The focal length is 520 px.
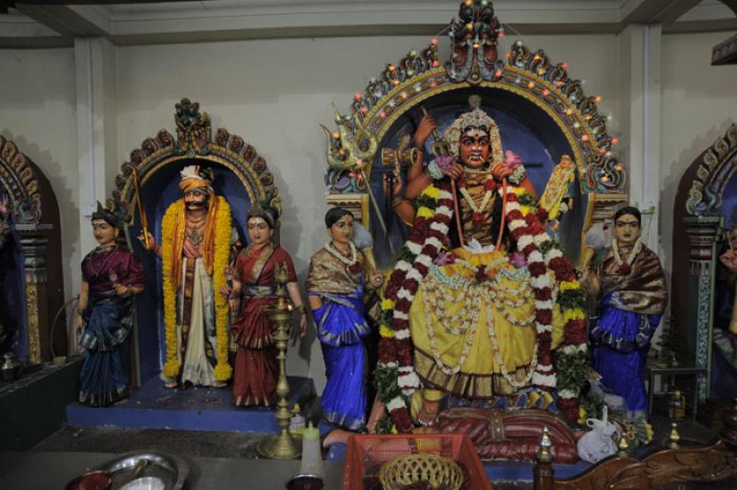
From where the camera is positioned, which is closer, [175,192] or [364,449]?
[364,449]

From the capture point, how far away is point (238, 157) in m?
4.92

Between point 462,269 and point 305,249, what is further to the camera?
point 305,249

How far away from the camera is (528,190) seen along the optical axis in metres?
4.66

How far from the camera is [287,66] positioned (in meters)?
5.55

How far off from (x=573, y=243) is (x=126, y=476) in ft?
13.9

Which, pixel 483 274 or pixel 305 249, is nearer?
pixel 483 274

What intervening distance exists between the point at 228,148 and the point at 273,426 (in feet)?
8.48

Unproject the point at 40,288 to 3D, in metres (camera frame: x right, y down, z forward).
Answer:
(-3.14, 0.42, 4.99)

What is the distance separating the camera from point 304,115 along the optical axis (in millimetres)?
5543

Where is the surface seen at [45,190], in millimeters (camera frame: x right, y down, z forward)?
(-3315, -563, 5359)

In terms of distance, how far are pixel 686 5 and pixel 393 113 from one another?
2.90 metres

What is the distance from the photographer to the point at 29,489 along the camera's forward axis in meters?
2.00

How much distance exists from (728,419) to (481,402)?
177 centimetres

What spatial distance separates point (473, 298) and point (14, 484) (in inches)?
124

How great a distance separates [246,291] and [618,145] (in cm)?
403

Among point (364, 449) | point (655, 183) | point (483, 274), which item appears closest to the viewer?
point (364, 449)

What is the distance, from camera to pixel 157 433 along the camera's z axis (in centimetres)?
458

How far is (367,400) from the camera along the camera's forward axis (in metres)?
4.39

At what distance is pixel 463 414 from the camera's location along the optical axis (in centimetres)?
407

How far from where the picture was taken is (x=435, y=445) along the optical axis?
2.46 metres

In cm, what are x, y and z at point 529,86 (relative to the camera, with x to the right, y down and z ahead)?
(141, -139, 457)

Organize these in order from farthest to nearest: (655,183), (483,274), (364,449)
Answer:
(655,183), (483,274), (364,449)
